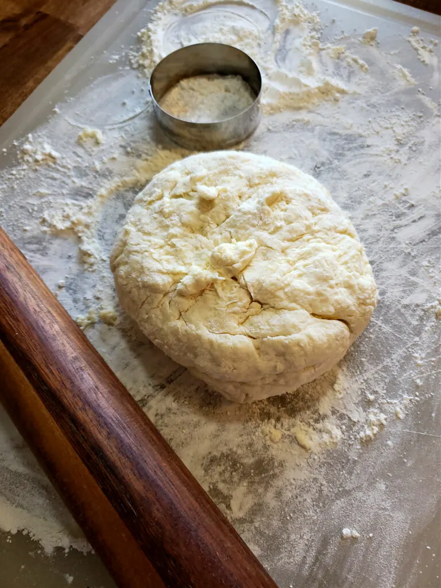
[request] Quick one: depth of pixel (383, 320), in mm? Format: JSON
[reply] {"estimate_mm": 365}
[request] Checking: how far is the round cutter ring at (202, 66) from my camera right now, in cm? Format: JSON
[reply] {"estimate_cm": 43.9}
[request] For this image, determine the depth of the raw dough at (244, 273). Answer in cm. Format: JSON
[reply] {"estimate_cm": 32.0}
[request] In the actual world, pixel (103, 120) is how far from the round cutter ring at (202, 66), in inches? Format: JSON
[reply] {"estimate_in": 3.2}
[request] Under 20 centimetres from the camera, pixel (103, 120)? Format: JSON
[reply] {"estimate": false}
